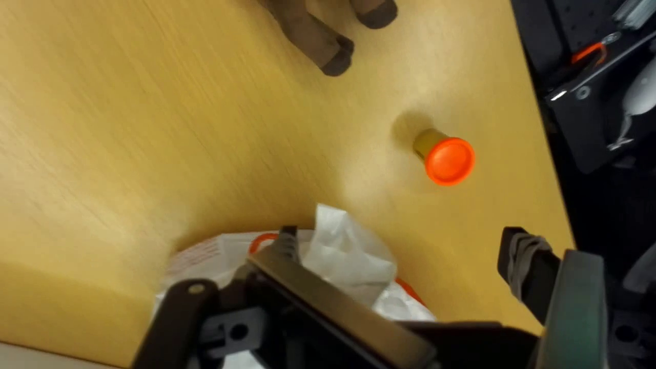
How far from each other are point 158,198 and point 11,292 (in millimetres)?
200

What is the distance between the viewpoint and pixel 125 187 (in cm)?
38.4

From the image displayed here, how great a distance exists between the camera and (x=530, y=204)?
487 millimetres

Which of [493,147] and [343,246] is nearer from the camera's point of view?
[343,246]

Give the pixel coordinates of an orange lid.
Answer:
(450, 162)

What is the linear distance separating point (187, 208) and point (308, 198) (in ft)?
0.43

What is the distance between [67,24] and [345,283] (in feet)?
1.07

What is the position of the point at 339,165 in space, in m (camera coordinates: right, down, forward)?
(0.010, -0.023, 0.416)

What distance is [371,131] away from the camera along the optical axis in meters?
0.41

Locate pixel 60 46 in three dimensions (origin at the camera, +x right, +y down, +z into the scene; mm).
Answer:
(-229, -119, 320)

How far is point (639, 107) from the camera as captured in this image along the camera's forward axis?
52.8 cm

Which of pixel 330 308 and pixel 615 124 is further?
pixel 615 124

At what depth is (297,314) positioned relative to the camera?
0.298 feet

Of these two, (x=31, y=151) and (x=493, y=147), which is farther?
(x=493, y=147)

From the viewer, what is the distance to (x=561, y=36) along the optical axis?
0.50 m

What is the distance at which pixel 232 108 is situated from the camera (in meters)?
0.37

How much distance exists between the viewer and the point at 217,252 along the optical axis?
0.41 meters

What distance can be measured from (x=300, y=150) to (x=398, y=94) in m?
0.12
